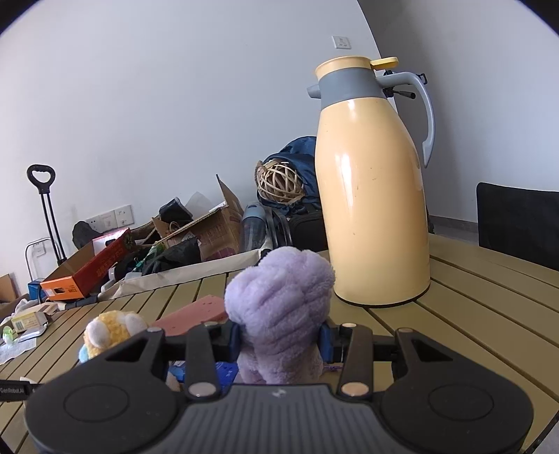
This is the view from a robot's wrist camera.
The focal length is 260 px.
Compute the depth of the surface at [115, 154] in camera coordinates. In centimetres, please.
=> 94.3 centimetres
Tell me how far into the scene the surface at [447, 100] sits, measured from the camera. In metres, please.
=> 1.655 metres
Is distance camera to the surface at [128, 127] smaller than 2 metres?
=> Yes
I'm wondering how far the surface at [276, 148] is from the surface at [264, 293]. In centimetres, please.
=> 107.3 centimetres
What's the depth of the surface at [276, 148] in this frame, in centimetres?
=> 107.3 centimetres
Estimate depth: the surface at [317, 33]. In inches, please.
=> 38.9 inches
